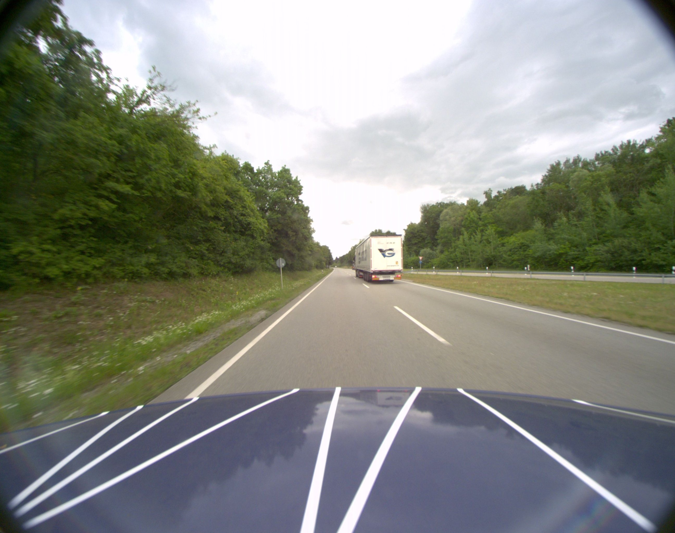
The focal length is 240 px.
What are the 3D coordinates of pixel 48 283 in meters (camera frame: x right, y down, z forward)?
(-7.94, 0.38, 6.49)

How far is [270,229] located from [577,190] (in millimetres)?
51545

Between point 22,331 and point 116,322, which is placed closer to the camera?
point 22,331

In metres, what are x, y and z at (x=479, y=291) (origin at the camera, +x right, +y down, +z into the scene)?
(8.43, 1.34, 14.24)

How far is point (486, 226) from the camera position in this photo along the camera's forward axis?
61.1 meters

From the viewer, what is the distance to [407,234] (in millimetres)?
16884

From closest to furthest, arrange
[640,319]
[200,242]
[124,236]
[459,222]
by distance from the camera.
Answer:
[640,319] < [124,236] < [200,242] < [459,222]

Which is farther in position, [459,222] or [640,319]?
[459,222]

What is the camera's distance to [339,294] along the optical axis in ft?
45.9

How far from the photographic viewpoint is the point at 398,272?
55.2ft

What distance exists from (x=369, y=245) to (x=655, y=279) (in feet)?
83.6

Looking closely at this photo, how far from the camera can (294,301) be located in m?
11.6

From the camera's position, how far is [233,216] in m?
16.3

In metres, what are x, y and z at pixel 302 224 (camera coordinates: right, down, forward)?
(-4.86, -5.83, 31.38)

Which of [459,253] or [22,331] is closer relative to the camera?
[22,331]

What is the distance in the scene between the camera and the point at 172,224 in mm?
13710

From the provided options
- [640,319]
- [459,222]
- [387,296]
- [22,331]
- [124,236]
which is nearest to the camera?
[22,331]

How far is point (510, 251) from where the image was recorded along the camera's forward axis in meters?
45.4

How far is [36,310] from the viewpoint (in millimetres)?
5585

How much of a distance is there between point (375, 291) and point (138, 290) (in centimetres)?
1169

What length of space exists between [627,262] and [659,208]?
6.37 meters

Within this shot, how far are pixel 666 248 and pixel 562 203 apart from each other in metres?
31.3

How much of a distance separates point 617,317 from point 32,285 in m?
15.9
